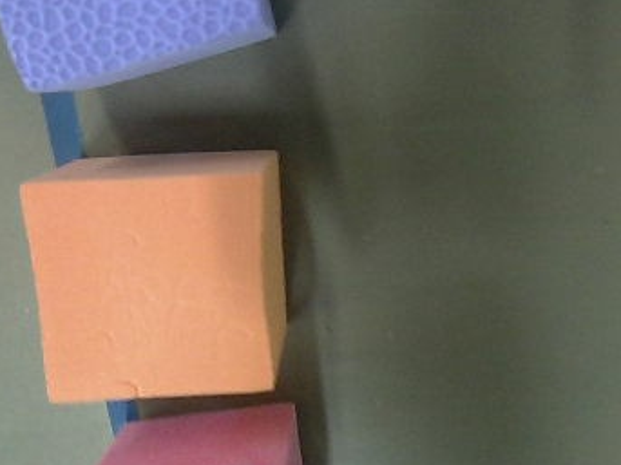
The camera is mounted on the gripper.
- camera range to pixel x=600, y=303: 0.28 m.
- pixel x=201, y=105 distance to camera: 0.27 m.
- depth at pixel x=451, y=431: 0.29 m.
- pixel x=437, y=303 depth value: 0.28 m.
